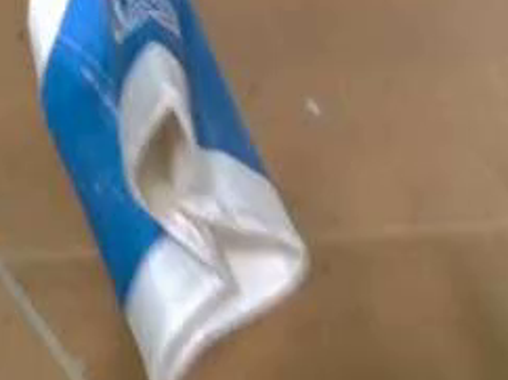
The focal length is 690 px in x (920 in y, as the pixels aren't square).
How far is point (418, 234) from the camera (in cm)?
23.7
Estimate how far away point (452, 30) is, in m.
0.285
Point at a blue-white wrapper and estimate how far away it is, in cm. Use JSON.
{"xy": [204, 248], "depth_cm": 21.1}
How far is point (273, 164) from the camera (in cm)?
26.3
